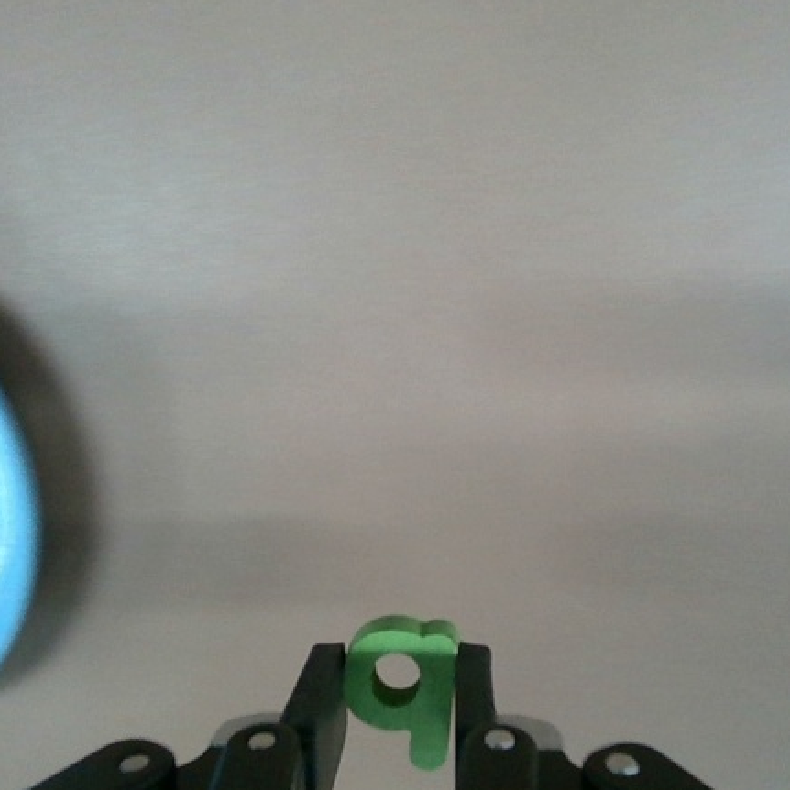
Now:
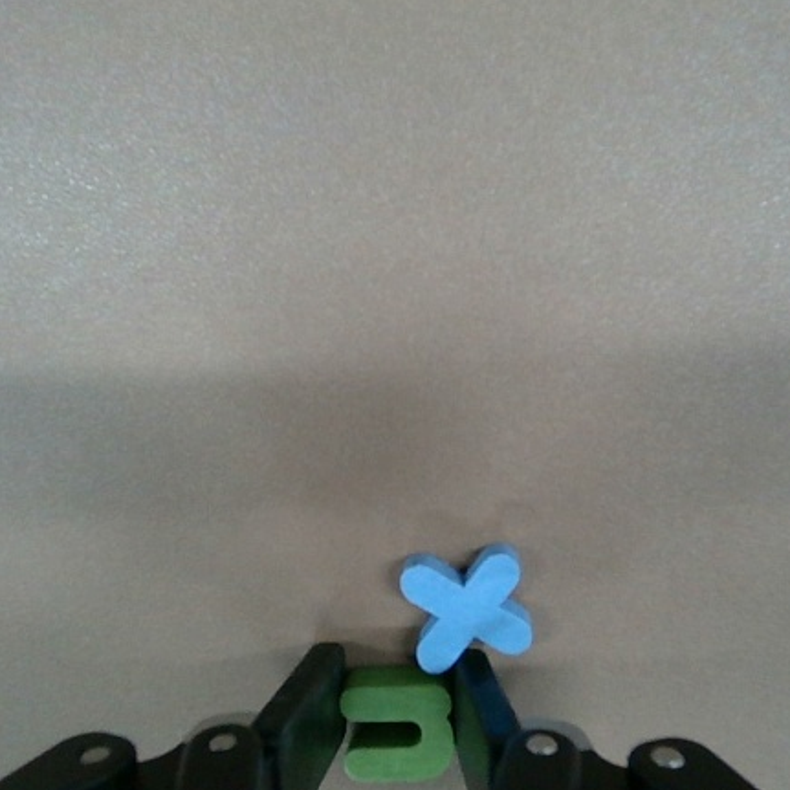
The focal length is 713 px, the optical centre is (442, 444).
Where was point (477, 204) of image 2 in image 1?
out of view
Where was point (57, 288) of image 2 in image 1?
[601, 702]
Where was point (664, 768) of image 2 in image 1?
on the gripper
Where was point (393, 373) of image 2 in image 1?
[765, 744]
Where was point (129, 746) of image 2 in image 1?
on the gripper
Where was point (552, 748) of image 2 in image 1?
on the gripper
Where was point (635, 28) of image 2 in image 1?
out of view
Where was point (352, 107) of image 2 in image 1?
[763, 630]
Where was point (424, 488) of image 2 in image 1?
out of view
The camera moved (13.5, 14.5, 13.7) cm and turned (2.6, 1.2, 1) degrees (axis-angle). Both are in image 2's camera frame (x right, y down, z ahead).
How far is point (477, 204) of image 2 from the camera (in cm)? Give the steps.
Same point in image 1: out of view, so can't triangulate
Estimated depth ≈ 13.5 cm
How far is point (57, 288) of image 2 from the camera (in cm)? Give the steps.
Same point in image 1: (601, 702)
Lens distortion: small
Corrected for the turn = (601, 702) rotated by (-2.6, -1.2, -1) degrees = (593, 735)
Shift in x = 593 - 57 = 536 px
Pixels from centre = 593 - 442 = 151 px
Depth = (focal length * move right - pixels from centre * move ahead) / shift = (713 * 13.5 - 151 * 13.7) / 536 = (9625.5 - 2068.7) / 536 = 7556.8 / 536 = 14.1 cm
